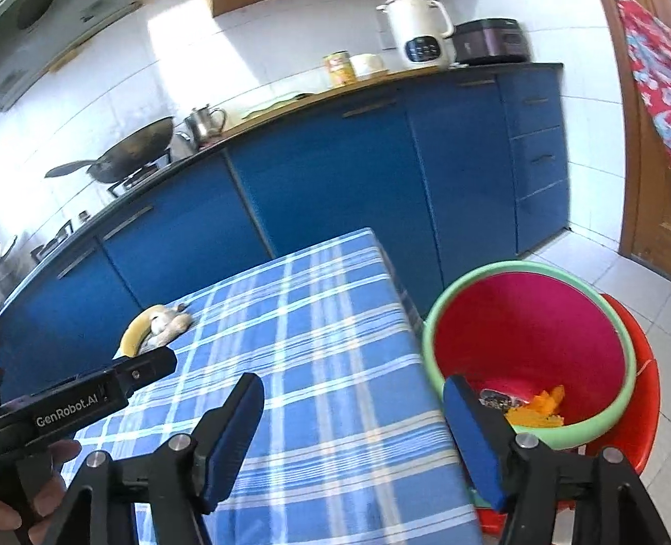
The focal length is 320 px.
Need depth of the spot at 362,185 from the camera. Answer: ~81.0 centimetres
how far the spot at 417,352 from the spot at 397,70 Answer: ~133.5 centimetres
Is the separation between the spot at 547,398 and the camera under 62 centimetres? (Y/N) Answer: Y
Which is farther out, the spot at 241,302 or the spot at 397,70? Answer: The spot at 397,70
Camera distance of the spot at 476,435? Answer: ~7.8 centimetres
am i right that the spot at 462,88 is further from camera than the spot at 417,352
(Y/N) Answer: Y
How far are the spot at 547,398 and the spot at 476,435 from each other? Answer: ~43.5 centimetres
